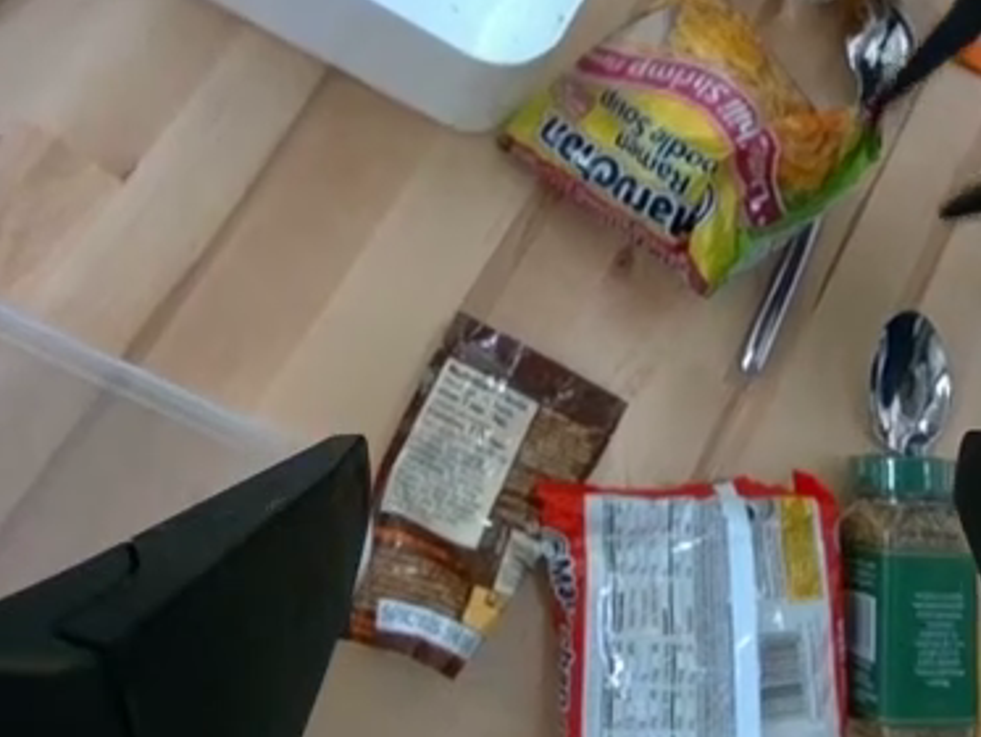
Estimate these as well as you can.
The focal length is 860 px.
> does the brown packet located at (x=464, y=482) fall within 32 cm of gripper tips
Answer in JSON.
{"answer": true}
